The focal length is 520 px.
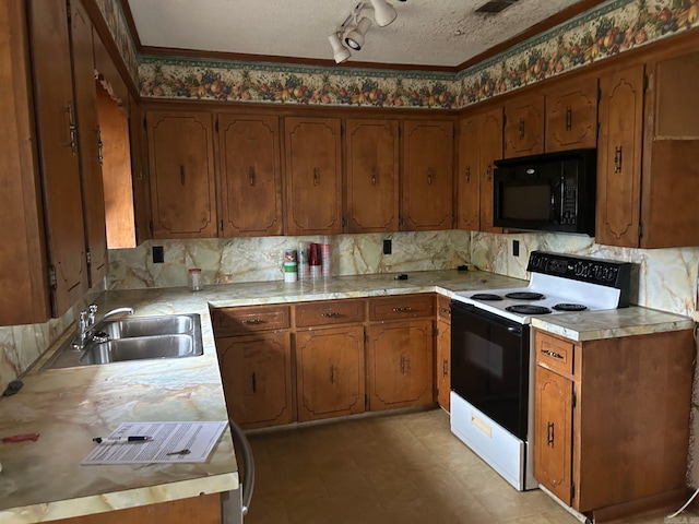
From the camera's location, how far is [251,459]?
4.42 ft

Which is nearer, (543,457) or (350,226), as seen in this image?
(543,457)

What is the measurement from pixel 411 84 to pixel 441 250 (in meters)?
1.33

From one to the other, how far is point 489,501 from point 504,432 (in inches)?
13.8

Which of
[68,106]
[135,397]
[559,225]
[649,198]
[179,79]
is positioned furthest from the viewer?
[179,79]

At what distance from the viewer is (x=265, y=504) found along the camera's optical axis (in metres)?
2.58

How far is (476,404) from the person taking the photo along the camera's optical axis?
3.01 metres

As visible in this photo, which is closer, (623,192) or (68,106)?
(68,106)

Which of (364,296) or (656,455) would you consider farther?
(364,296)

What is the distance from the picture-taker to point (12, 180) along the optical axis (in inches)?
43.2

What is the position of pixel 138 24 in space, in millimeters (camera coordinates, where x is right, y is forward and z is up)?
(-1155, 2830, 1299)

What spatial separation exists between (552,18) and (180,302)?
2.67m

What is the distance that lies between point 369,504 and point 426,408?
121cm

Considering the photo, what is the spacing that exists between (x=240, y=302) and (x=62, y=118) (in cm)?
197

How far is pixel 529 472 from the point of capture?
2.62 metres

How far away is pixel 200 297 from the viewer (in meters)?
3.28

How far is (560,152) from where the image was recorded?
2.77 meters

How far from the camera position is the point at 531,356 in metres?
2.55

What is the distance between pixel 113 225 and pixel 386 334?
5.97 feet

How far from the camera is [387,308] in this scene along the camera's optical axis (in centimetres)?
349

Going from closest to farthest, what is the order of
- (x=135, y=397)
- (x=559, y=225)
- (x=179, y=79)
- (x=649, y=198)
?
1. (x=135, y=397)
2. (x=649, y=198)
3. (x=559, y=225)
4. (x=179, y=79)

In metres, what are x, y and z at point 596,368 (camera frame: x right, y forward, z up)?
(1.10, 2.30, -0.47)

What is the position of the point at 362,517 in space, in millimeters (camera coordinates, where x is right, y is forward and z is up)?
(60, 2471, -1222)
